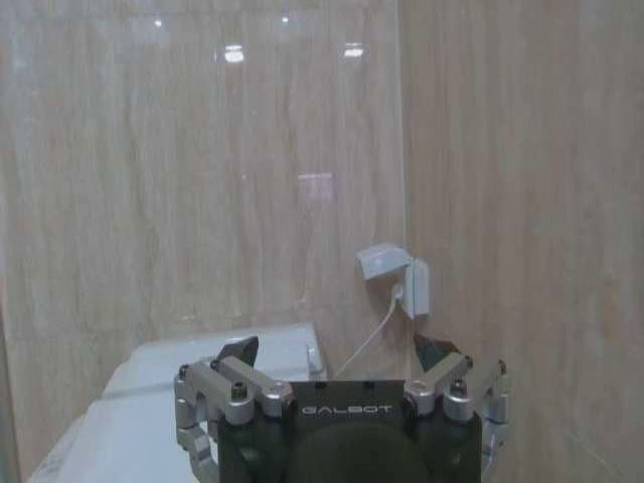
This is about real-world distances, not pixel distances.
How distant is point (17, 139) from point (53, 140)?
0.246 feet

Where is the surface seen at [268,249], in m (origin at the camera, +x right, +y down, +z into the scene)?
(-0.140, 0.005, 0.814)

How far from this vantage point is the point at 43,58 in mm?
753

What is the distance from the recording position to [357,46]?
81.1 cm

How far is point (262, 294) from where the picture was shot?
2.682 ft

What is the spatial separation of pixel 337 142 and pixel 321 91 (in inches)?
4.01

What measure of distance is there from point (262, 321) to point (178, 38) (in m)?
0.55

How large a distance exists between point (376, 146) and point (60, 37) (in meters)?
0.77

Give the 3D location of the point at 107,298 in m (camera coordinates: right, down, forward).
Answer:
(-0.523, 0.094, 0.782)

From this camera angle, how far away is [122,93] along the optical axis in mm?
770

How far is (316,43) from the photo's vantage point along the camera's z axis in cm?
80.3

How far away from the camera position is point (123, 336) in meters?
0.79

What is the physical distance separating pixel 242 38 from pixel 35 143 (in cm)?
51.2

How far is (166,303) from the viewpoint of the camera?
0.80 meters

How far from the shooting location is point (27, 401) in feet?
2.54

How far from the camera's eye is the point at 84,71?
0.76 m

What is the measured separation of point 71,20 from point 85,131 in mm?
192

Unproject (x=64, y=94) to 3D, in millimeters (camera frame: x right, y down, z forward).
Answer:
(-607, -267, 759)
